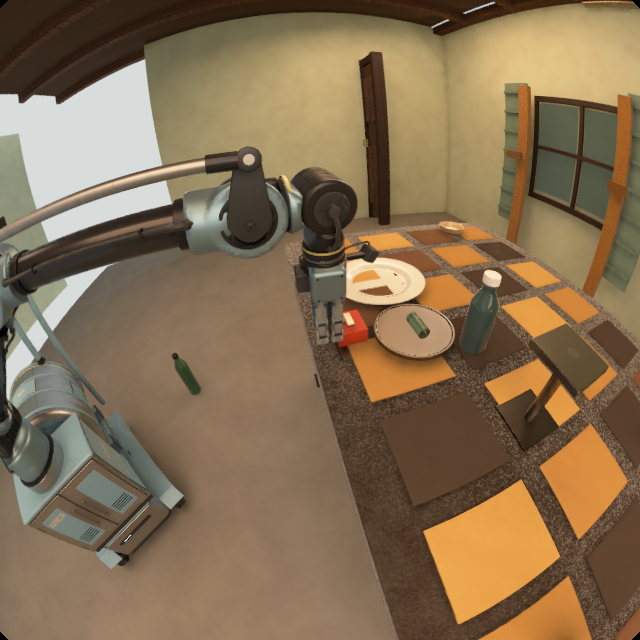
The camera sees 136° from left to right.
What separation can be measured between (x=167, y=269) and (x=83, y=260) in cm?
325.3

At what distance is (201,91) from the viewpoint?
86.72 inches

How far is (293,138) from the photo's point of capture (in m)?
2.849

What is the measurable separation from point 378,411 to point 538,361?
14.58 inches

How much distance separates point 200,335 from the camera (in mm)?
1858

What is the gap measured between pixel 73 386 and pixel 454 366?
4.436ft

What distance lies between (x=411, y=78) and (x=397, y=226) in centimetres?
225.3

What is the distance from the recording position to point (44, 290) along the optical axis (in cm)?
277.7

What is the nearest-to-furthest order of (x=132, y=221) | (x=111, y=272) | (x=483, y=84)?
(x=132, y=221) < (x=483, y=84) < (x=111, y=272)

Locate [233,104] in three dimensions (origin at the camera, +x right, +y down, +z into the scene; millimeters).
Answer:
(-1050, -2615, 2416)

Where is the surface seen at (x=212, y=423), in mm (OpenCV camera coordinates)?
(-561, 540, 1259)

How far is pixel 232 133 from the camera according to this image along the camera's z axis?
264.5 centimetres

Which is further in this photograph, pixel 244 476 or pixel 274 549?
pixel 244 476

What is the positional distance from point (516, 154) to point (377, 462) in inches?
113.19

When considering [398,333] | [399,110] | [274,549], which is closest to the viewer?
[398,333]

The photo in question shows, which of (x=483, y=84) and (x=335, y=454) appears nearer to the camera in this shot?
(x=335, y=454)

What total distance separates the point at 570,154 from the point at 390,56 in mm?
2582

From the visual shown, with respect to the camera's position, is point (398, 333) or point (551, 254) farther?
point (551, 254)

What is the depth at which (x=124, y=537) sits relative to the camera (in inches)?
23.37

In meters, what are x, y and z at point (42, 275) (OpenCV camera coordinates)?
(-0.363, -0.058, 0.214)

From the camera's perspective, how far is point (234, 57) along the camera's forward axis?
2017mm

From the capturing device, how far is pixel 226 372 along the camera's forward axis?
1546mm

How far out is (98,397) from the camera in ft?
3.327
